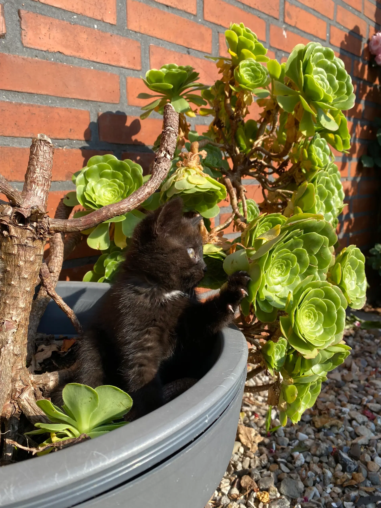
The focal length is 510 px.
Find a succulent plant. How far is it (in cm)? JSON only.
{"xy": [83, 412], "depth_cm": 44.6}
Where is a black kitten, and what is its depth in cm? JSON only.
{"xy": [156, 310], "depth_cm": 60.3}
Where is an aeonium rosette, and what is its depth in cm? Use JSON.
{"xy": [315, 87], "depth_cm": 64.4}
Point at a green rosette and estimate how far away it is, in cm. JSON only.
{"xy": [289, 261], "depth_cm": 56.7}
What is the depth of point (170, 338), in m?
0.609
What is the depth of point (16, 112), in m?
0.734
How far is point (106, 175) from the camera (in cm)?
68.6
